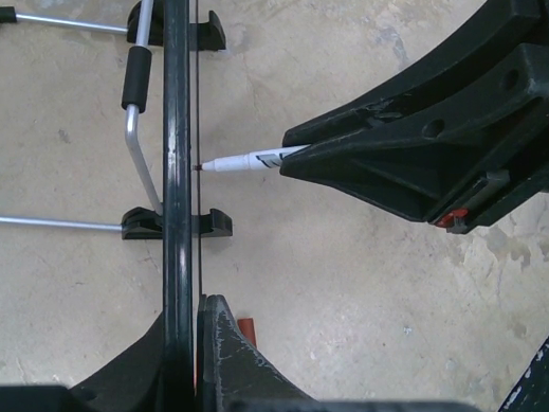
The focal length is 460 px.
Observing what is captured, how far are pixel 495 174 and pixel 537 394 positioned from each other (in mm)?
269

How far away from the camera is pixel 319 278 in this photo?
34.1 centimetres

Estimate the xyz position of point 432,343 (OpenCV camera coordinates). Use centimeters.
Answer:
(12.0, 10.7, 36.0)

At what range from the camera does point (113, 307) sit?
28.3cm

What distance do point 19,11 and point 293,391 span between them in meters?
0.347

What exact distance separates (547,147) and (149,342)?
0.164 metres

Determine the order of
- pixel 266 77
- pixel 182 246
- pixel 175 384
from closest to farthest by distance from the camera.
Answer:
1. pixel 175 384
2. pixel 182 246
3. pixel 266 77

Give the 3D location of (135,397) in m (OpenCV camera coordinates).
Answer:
(-0.021, 0.029, 0.066)

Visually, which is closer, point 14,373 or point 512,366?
point 14,373

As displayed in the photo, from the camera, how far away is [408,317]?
0.359m

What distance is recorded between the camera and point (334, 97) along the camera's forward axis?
38.9 cm

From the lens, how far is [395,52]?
16.78 inches

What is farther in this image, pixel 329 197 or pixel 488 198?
pixel 329 197

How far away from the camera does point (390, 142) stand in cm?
20.6

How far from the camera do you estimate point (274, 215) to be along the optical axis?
34.1cm

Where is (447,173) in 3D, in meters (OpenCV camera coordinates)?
(0.078, -0.015, 0.218)

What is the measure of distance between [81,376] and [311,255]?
0.179m

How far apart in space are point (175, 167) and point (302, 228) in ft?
0.817

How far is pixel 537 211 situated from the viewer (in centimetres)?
43.5

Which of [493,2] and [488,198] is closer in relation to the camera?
[493,2]

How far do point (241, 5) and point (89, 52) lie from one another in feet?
0.437

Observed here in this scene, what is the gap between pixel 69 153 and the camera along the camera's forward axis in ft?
0.981

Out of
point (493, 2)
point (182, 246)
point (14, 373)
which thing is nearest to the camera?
point (182, 246)
